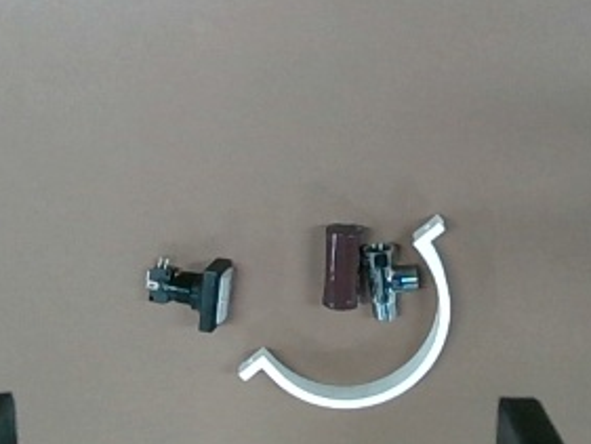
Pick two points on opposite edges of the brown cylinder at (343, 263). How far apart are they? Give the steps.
Physical size: about 6.6 cm
Opposite edges: (341, 310), (346, 224)
Apparent size = sqrt((346 - 341)^2 + (310 - 224)^2) = 86 px
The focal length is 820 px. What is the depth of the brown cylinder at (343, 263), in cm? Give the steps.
Depth = focal length * physical size / apparent size = 820 * 6.6 / 86 = 62.9 cm
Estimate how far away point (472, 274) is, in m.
0.636
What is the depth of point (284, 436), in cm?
66.6
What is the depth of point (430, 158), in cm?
62.4
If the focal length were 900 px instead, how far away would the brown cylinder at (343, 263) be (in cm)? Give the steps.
Depth = focal length * physical size / apparent size = 900 * 6.6 / 86 = 69.1 cm
